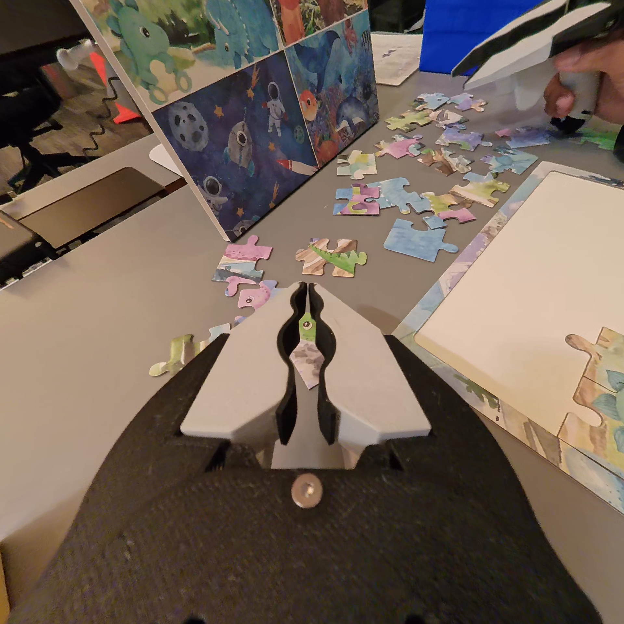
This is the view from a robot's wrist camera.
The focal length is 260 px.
Operator: Need to know if pixel (45, 525) is further from the camera than the blue bin at (473, 31).
Robot: No.
Operator: depth of pixel (367, 194)
Robot: 11.2 in.
Operator: What distance separates pixel (110, 1) from the camera?
Robot: 6.1 in.
